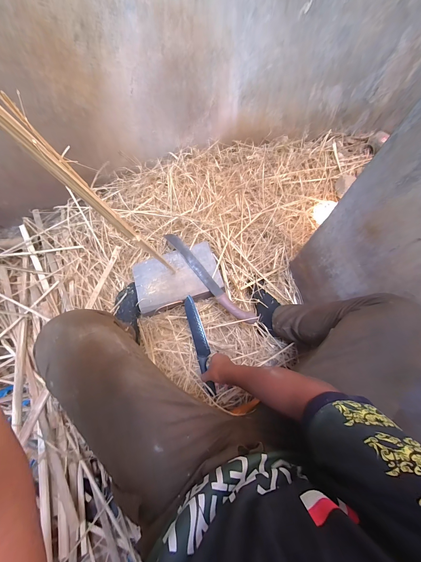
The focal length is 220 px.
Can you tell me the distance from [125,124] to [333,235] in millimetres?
755

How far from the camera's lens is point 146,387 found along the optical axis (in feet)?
1.134

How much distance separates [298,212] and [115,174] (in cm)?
75.3

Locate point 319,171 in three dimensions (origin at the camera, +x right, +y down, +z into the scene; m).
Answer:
(0.491, -0.493, 1.010)

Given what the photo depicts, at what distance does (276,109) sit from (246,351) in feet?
3.064

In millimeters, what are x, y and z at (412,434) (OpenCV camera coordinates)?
(448, 339, 498)

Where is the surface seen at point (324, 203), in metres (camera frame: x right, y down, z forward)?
(0.466, -0.319, 0.921)

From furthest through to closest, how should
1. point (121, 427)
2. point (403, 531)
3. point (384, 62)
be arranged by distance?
point (384, 62)
point (121, 427)
point (403, 531)

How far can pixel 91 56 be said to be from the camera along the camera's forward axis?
0.588 metres

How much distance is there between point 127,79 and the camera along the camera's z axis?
653 mm

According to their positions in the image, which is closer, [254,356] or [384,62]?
[254,356]

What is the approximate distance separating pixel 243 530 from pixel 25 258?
1002mm

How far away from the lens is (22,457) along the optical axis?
151 millimetres

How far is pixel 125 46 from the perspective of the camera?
59.2cm

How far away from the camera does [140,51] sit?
0.610 meters

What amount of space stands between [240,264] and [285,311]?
226 mm

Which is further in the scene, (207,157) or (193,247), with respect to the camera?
(207,157)

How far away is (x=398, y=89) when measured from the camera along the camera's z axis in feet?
3.176

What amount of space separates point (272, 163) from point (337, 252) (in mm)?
573

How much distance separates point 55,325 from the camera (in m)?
0.325

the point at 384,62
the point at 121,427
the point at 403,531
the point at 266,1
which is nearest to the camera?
the point at 403,531

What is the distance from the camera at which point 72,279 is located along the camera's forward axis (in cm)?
80.1

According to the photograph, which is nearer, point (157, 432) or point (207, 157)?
point (157, 432)
